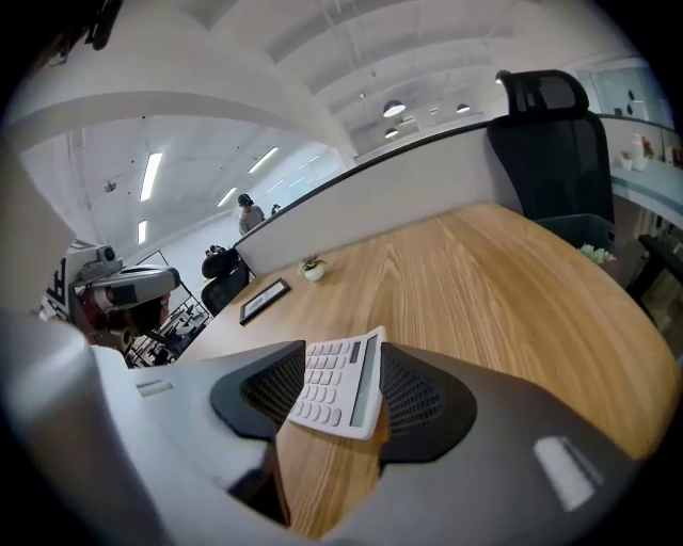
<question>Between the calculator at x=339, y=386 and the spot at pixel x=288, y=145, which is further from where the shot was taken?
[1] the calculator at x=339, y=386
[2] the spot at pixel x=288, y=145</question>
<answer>2</answer>
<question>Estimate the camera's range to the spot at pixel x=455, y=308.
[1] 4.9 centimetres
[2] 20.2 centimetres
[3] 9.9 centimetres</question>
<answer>2</answer>
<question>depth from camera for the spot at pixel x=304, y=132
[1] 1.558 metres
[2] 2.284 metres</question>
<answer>2</answer>
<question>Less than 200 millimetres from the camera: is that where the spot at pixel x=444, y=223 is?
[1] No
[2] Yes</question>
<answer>1</answer>
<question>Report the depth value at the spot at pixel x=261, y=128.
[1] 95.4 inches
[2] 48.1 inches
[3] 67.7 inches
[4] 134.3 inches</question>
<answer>4</answer>
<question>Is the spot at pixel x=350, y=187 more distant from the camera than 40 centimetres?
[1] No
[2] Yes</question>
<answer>2</answer>
